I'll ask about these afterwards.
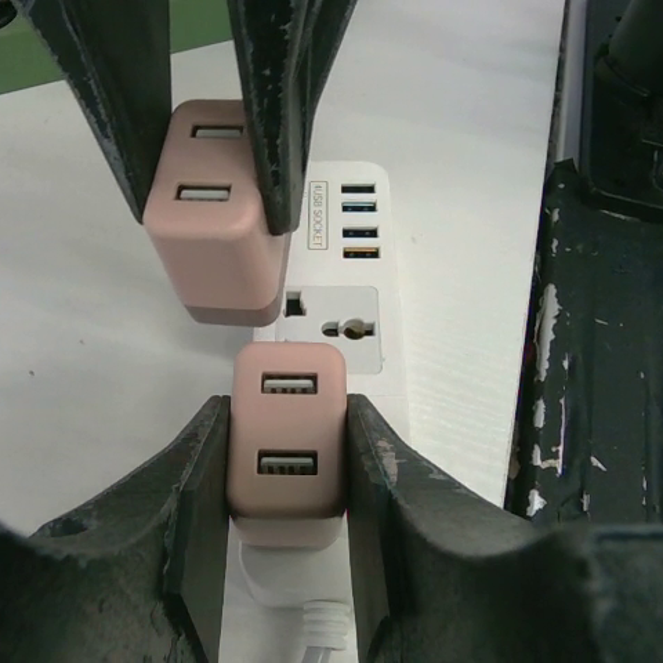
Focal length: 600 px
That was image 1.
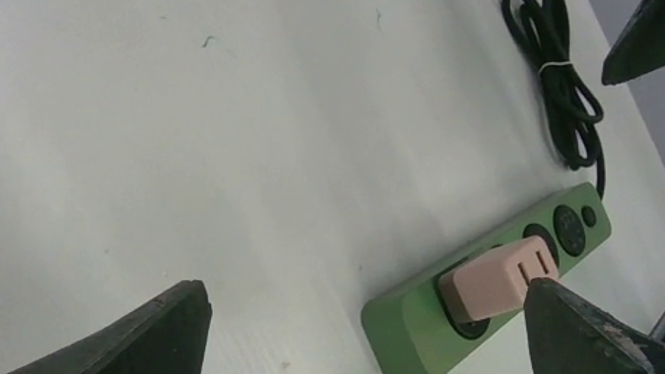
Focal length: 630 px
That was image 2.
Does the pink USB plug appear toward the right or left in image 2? right
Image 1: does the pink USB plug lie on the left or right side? left
